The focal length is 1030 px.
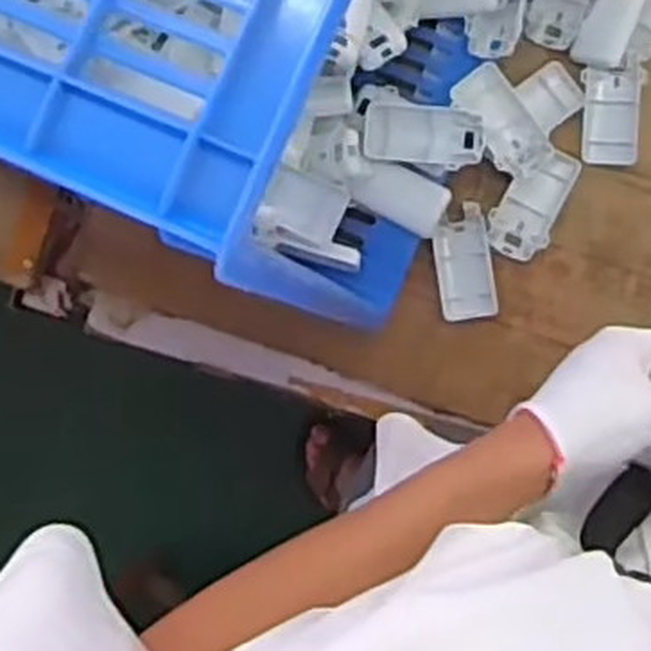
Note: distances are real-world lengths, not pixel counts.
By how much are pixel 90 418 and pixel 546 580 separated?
1611mm

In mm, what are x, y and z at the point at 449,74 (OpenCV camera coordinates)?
(100, -204, 814)

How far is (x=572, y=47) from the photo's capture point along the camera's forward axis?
31.28 inches

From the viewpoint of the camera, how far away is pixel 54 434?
6.357 feet

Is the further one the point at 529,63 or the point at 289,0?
the point at 529,63

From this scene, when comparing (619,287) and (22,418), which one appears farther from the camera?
(22,418)

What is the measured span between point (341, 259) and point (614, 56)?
27.1cm

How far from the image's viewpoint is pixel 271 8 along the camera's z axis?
1.345 feet

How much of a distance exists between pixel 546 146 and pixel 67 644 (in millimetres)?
550

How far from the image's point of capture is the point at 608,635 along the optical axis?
0.409 meters

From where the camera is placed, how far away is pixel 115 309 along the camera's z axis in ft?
2.905

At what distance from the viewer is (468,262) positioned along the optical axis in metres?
0.816

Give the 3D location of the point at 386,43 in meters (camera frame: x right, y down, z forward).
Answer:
(0.045, -0.211, 0.755)

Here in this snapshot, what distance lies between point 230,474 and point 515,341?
4.111ft

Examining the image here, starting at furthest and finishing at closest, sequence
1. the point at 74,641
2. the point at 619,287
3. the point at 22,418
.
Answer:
the point at 22,418 > the point at 619,287 > the point at 74,641

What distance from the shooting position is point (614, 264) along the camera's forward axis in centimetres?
79.5

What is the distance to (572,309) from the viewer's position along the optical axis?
80.7 cm

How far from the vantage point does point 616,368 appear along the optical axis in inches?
20.91

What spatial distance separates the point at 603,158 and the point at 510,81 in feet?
0.319

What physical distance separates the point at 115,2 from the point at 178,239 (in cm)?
10.1

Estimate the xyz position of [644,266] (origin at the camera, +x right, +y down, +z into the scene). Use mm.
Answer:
(251, -46, 787)

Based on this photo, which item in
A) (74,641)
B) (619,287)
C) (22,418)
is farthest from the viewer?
(22,418)

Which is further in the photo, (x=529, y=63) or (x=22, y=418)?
(x=22, y=418)
